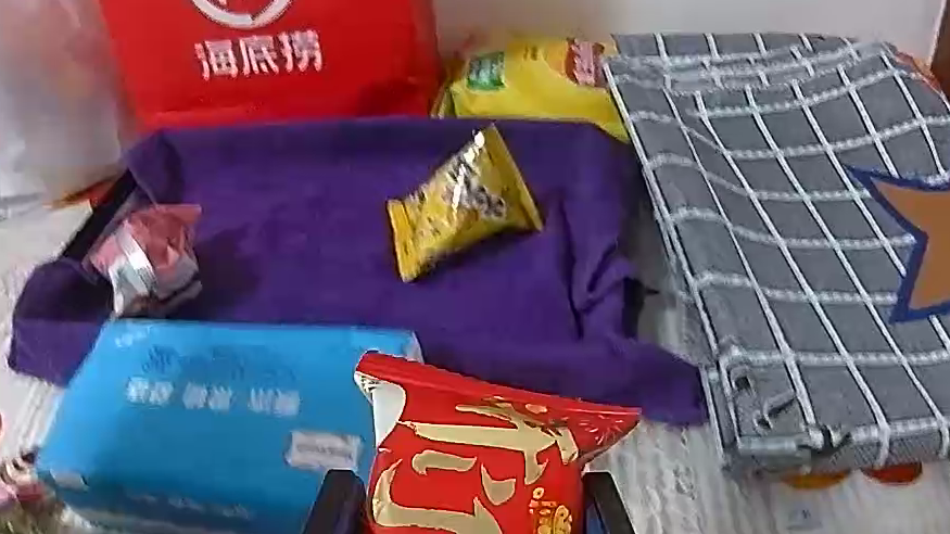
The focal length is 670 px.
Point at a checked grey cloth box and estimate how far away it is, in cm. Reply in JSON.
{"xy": [835, 231], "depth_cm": 34.8}
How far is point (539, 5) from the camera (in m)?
0.495
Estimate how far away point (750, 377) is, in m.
0.261
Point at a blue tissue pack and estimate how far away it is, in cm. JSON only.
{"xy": [204, 428], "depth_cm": 23.8}
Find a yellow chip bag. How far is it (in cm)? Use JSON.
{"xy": [531, 79], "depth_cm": 45.0}
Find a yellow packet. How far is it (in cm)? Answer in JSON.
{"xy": [461, 217], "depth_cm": 35.8}
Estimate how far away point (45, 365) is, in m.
0.325
